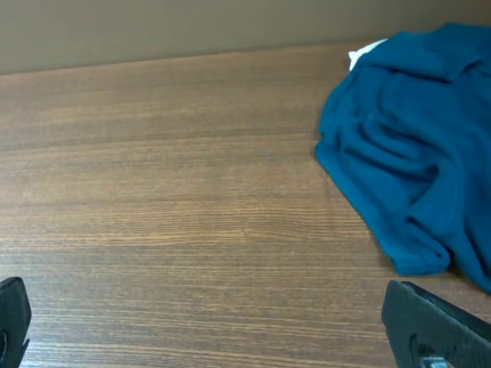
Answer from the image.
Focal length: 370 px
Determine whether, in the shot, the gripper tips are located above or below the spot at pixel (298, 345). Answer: above
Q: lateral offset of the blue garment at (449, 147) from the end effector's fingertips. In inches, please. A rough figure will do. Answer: right 8 in
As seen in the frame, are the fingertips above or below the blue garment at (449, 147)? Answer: below
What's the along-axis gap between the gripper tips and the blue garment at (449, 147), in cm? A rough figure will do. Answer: around 21 cm
